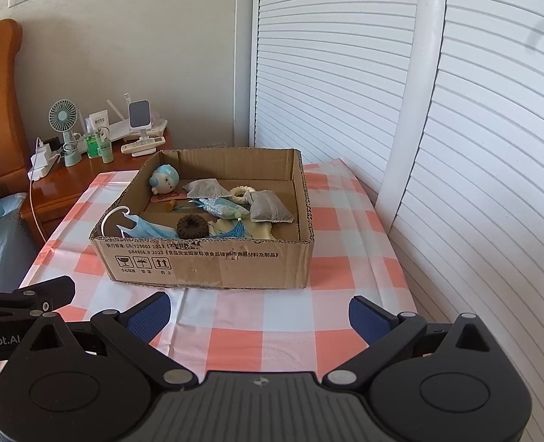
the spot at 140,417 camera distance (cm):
3.9
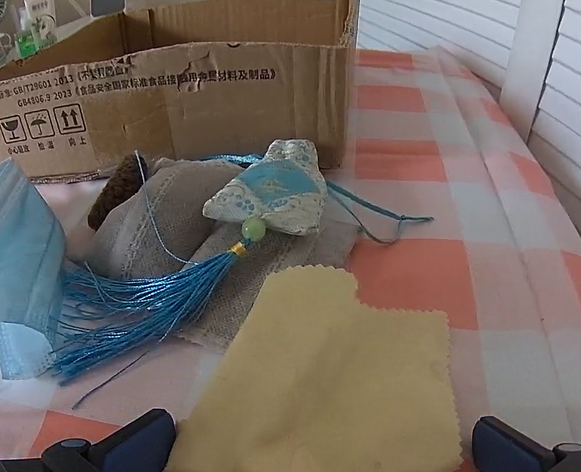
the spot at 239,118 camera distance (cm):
25.0
